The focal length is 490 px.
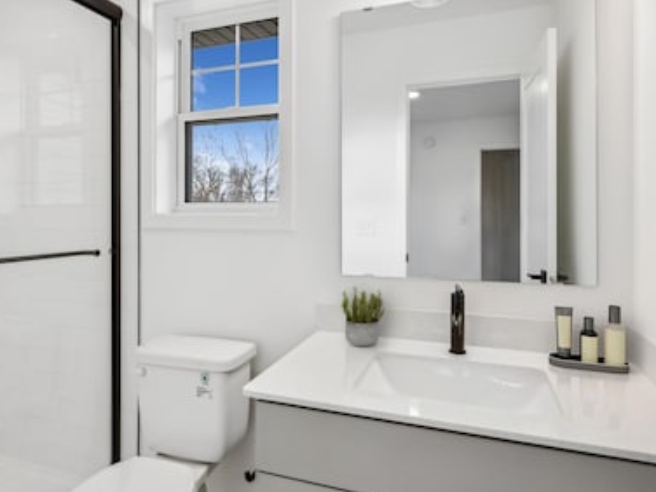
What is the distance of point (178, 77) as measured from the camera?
6.74 feet

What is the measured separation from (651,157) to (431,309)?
753mm

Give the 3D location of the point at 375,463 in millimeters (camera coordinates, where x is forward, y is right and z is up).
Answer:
(1147, 102, -480)

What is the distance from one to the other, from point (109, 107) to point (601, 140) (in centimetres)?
180

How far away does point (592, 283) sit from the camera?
1.49 meters

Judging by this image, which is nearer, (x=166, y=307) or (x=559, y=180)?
(x=559, y=180)

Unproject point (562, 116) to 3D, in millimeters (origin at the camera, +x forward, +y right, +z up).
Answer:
(1475, 697, 395)

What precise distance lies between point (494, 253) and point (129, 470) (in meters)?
1.31

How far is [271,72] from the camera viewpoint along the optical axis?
1.94m

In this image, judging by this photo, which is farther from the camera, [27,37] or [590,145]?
[27,37]

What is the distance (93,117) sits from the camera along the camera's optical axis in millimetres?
1921

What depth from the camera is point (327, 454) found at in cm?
119

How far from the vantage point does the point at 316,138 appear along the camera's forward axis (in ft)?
5.68

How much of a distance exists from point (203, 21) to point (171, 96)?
36 centimetres

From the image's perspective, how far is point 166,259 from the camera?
1.96m

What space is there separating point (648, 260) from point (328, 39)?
1.19 metres

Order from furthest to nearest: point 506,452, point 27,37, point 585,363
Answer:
1. point 27,37
2. point 585,363
3. point 506,452

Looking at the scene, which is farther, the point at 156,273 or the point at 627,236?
the point at 156,273

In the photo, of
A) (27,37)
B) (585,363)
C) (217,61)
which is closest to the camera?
(585,363)

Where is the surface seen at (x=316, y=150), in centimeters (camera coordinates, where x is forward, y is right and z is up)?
(173, -5, 35)

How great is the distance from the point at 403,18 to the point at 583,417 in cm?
125

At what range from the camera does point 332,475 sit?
3.89 feet

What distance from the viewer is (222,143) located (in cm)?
202
